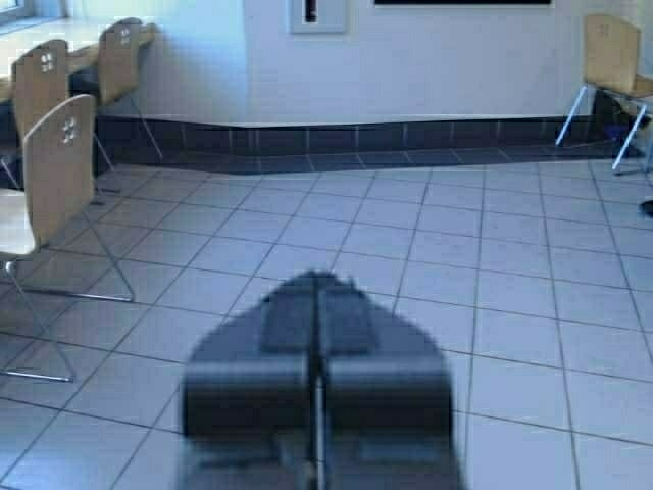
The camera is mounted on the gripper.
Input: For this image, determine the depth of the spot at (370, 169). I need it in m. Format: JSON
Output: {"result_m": 3.18}
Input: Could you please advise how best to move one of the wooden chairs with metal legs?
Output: Grip it firmly by the backrest and lift it slightly so the metal legs don't scrape the tiles.
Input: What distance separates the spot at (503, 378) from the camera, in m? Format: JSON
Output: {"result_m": 1.90}
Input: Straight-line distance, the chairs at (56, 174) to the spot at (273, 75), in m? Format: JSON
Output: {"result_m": 1.54}
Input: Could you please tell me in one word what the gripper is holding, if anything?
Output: Nothing
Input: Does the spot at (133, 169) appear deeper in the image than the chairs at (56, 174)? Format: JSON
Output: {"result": true}
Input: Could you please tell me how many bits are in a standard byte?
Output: Eight bits
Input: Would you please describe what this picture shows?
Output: A dark gripper points out over a light tiled floor in a room with wooden chairs, a counter along the left side and a pale wall with dark tiles at its base.
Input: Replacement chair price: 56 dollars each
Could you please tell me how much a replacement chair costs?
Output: 56 dollars each
